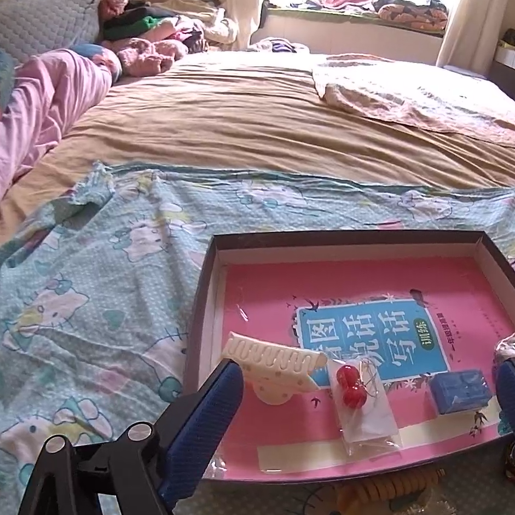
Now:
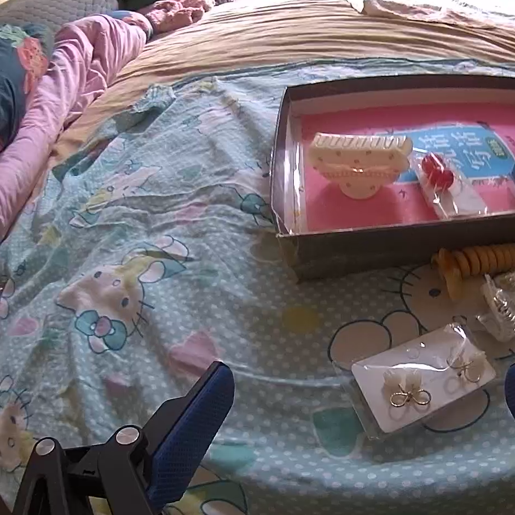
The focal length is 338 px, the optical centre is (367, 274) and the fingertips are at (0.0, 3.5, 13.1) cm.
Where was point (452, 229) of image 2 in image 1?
[352, 478]
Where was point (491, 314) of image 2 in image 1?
out of view
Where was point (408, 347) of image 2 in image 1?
out of view
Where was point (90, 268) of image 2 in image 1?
[25, 411]
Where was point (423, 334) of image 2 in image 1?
out of view
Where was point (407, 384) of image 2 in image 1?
out of view
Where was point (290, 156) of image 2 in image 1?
[208, 333]
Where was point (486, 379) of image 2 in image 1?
out of view
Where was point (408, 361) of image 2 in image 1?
out of view
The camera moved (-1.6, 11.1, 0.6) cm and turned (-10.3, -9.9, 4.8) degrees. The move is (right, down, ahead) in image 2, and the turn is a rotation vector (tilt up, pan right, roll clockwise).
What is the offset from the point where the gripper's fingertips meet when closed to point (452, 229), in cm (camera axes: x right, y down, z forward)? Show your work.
Same point in image 1: (352, 478)
Lens distortion: too large to triangulate
Depth by eye ≈ 18.2 cm
Right of the camera = (x - centre x) × depth / focal length = (452 - 367) × 18.2 / 338 = 4.6 cm
Down from the camera = (y - centre y) × depth / focal length = (229 - 274) × 18.2 / 338 = -2.4 cm
Offset = (right, down, depth) - fingertips = (4.6, -2.4, 18.2) - (0.0, 3.5, 13.1) = (4.6, -5.9, 5.1) cm
If I closed now, would that point be between the fingertips? no
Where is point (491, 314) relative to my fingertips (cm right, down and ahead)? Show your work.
Same point in image 1: out of view, so can't triangulate
Depth by eye ≈ 16.8 cm
Right of the camera ≈ 6.5 cm
Down from the camera ≈ 2.1 cm
Offset = (right, down, depth) - fingertips = (6.5, 2.1, 16.8) - (0.0, 3.5, 13.1) = (6.5, -1.4, 3.7) cm
If I closed now, would that point be between the fingertips? no
